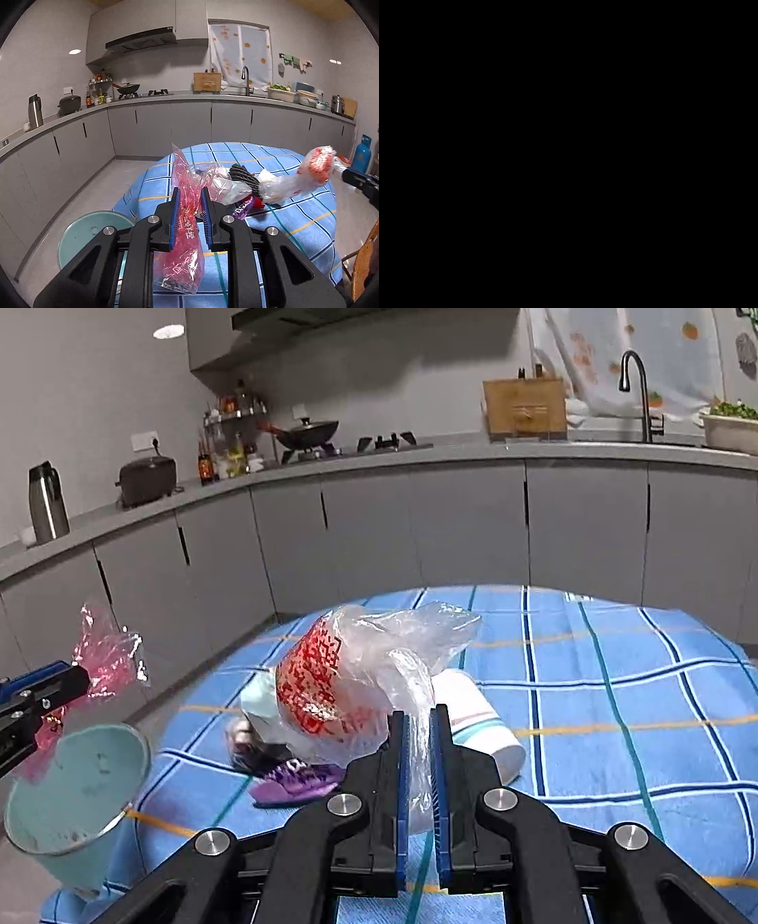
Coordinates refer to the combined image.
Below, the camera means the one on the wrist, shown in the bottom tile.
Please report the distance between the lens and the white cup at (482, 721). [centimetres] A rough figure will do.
29 cm
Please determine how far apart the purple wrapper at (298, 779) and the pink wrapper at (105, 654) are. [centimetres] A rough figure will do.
16 cm
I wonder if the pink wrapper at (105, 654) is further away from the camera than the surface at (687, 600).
No
